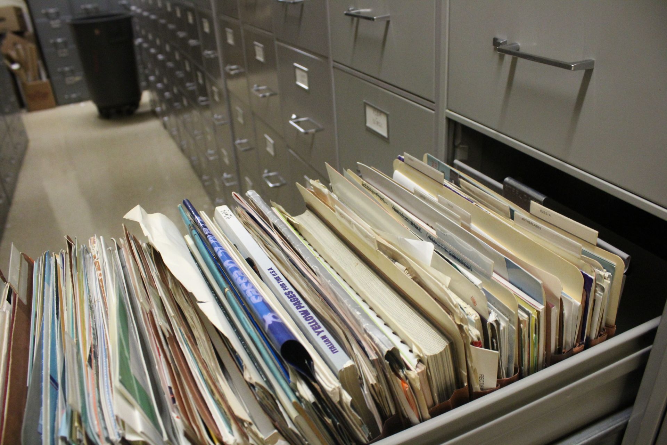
### What's farther from the viewpoint: the surface at (x=503, y=107) or the filing cabinet drawer front near (x=307, y=106)?
The filing cabinet drawer front near (x=307, y=106).

### What distance separates the surface at (x=515, y=6) from the camera? In cm, please.
About 104.0cm.

### Distance of the surface at (x=454, y=361) relative to the filing cabinet drawer front near (x=307, y=106)? In cm, please.
About 90.4cm.

